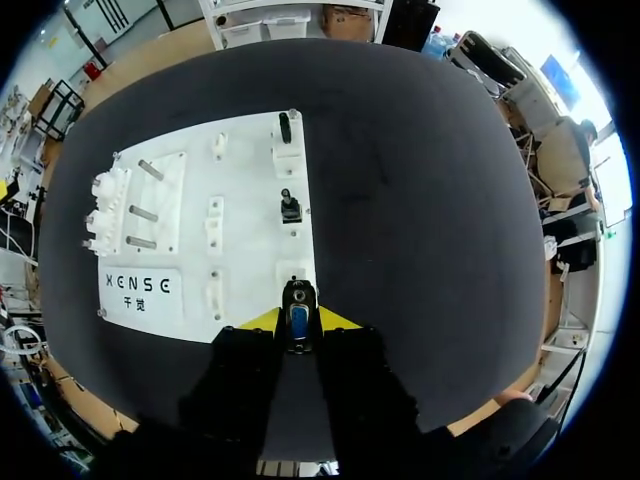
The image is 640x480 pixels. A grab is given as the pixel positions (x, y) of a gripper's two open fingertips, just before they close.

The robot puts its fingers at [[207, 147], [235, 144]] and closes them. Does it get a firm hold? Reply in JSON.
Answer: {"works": true}

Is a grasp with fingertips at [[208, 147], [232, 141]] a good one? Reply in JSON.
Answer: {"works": true}

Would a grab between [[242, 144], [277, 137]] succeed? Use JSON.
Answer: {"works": false, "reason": "finger_hits_object"}

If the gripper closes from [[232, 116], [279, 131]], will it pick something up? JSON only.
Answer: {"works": false, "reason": "finger_hits_object"}

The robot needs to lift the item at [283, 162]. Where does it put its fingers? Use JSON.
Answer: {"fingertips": [[268, 142], [305, 137]]}

